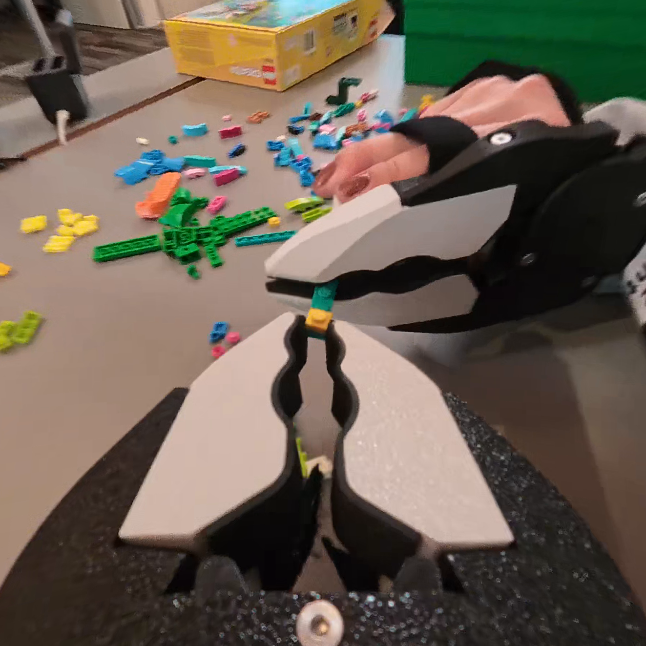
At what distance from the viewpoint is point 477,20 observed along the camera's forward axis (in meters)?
0.449

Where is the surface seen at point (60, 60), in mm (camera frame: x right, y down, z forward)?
(-311, -306, 484)

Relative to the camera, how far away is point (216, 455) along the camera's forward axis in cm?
7.5

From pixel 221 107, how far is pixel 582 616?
0.561 m

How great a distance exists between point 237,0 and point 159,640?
0.755m

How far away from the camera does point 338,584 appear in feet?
0.479

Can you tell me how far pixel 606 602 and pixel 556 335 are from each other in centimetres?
20.6

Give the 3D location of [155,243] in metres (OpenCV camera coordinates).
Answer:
(-0.127, -0.058, 0.300)

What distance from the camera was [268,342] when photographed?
11.2 cm

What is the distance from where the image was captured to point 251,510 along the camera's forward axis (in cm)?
6.4

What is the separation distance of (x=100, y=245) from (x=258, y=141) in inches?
8.17

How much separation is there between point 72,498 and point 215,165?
0.376 m

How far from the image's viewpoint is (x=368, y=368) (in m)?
0.102

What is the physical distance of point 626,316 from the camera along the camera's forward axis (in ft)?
0.793

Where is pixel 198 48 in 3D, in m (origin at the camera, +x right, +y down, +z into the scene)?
(-0.166, -0.359, 0.548)

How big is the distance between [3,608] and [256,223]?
29.2cm

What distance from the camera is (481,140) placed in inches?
5.39

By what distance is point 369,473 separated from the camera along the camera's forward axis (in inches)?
2.85
